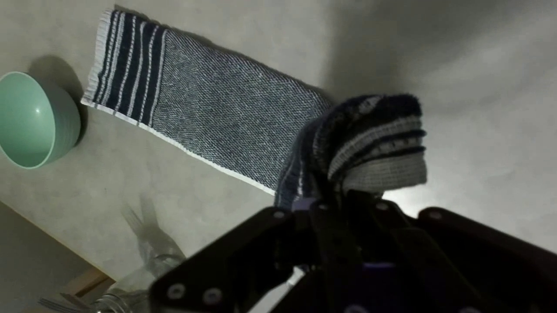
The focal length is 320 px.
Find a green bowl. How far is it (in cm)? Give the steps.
Location: (39, 114)
Endpoints: (40, 80), (40, 166)
Size in pixels = 166 - 80 = 86 px
True size ~ 14.2 cm
Depth = focal length * true size / size in pixels = 320 * 14.2 / 86 = 52.8 cm
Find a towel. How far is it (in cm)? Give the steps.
Location: (227, 109)
Endpoints: (176, 145), (220, 51)
Size in pixels = sqrt((220 - 176)**2 + (145 - 51)**2) = 104 px
True size ~ 15.0 cm
Depth = focal length * true size / size in pixels = 320 * 15.0 / 104 = 46.2 cm
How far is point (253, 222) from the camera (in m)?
0.116
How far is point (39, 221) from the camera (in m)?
0.643
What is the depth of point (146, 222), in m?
0.541
